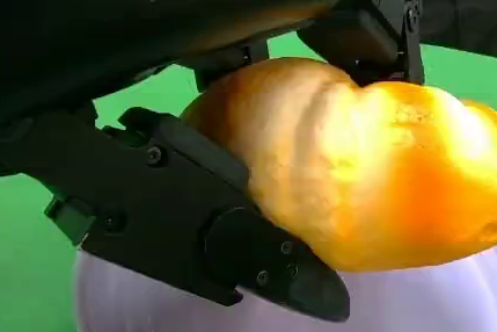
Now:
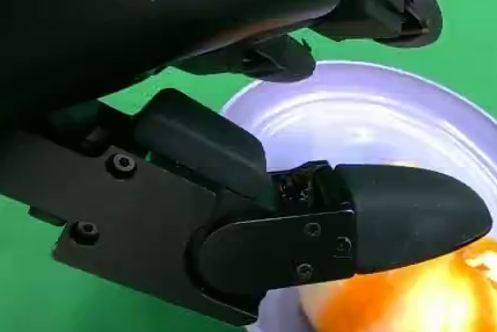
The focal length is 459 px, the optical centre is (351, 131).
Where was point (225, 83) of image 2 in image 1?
hidden
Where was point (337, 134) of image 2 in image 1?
hidden
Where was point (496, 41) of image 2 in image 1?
[493, 105]
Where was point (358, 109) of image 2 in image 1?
hidden
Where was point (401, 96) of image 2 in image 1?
hidden
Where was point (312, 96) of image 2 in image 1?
hidden
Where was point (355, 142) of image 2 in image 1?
hidden
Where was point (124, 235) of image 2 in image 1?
on the gripper
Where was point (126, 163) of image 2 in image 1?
on the gripper
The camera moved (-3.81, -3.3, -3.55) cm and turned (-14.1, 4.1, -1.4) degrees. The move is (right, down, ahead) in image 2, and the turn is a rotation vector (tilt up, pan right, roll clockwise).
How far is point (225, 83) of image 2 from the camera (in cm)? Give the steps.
Match in image 1: hidden, so can't triangulate
Depth by eye ≈ 28.1 cm
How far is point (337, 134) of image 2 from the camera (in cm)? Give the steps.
Match in image 1: hidden, so can't triangulate
Depth by eye ≈ 26.6 cm
